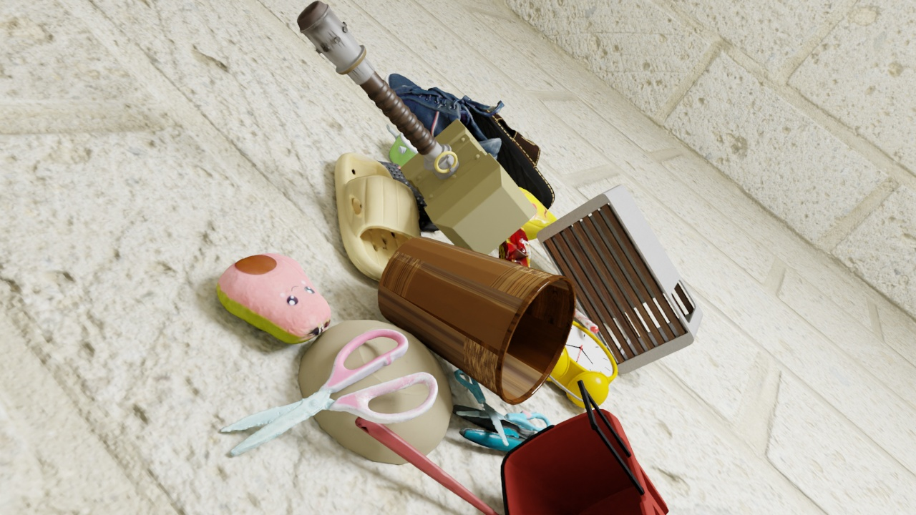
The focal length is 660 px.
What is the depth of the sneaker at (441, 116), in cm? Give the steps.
Edges: (388, 76), (502, 108)
Physical span parallel to the image plane: about 21.0 cm
Apparent span = sqrt((502 - 388)^2 + (108 - 76)^2) = 118 px
Distance from the camera = focal length * physical span / apparent span = 660 * 21.0 / 118 = 117.5 cm
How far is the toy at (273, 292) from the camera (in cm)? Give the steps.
Edges: (227, 268), (328, 325)
Physical span parallel to the image plane: about 10.8 cm
Apparent span = sqrt((328 - 227)^2 + (325 - 268)^2) = 116 px
Distance from the camera = focal length * physical span / apparent span = 660 * 10.8 / 116 = 61.4 cm
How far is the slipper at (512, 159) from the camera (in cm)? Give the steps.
Edges: (473, 109), (551, 206)
Physical span parallel to the image plane: about 23.1 cm
Apparent span = sqrt((551 - 473)^2 + (206 - 109)^2) = 124 px
Distance from the camera = focal length * physical span / apparent span = 660 * 23.1 / 124 = 123.0 cm
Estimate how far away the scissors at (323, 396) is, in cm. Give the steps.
Edges: (220, 430), (438, 387)
Physical span parallel to the image plane: about 17.5 cm
Apparent span = sqrt((438 - 220)^2 + (430 - 387)^2) = 222 px
Distance from the camera = focal length * physical span / apparent span = 660 * 17.5 / 222 = 52.0 cm
